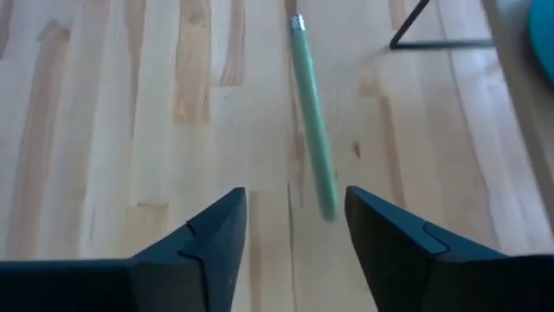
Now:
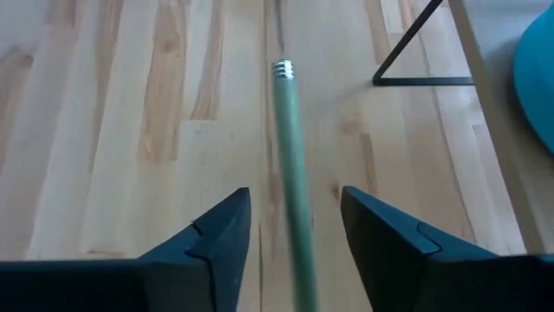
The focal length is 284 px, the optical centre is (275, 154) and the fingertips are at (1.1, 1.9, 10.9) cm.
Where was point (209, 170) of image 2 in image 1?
[240, 132]
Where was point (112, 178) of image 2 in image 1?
[152, 141]
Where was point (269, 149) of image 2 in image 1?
[294, 110]
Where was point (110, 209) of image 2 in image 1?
[153, 167]
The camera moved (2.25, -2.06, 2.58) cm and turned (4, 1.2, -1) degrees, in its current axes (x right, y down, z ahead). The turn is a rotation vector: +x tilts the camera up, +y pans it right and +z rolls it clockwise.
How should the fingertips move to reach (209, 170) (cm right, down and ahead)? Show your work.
Same point in image 1: (240, 132)
Lens distortion: small
With the camera's turn undone = (240, 132) rotated by (-4, -1.2, 1) degrees = (234, 151)
Disparity in x = 234 - 209 = 25 px
Pixels from centre = 234 - 275 = -41 px
Depth = (focal length × move right - pixels from centre × move ahead) / disparity = (284 × 2.25 - (-41) × 2.58) / 25 = (639 - (-105.78)) / 25 = 744.78 / 25 = 29.8 cm
Right of the camera = (x - centre x) × depth / focal length = (209 - 275) × 29.8 / 284 = -6.9 cm
Down from the camera = (y - centre y) × depth / focal length = (170 - 154) × 29.8 / 284 = 1.7 cm
From the fingertips = (right, down, depth) - fingertips = (-6.9, 1.7, 29.8) - (1.1, 1.9, 10.9) = (-8.0, -0.2, 18.9) cm
If I closed now, would that point be between the fingertips? no
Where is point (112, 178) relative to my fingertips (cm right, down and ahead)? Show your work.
Same point in image 1: (152, 141)
Lens distortion: small
With the camera's turn undone = (152, 141) rotated by (-4, -1.2, 1) degrees = (145, 159)
Disparity in x = 145 - 112 = 33 px
Pixels from centre = 145 - 275 = -130 px
Depth = (focal length × move right - pixels from centre × move ahead) / disparity = (284 × 2.25 - (-130) × 2.58) / 33 = (639 - (-335.4)) / 33 = 974.4 / 33 = 29.5 cm
Right of the camera ≈ -17.1 cm
Down from the camera ≈ 2.6 cm
From the fingertips = (right, down, depth) - fingertips = (-17.1, 2.6, 29.5) - (1.1, 1.9, 10.9) = (-18.2, 0.7, 18.6) cm
If I closed now, would that point be between the fingertips? no
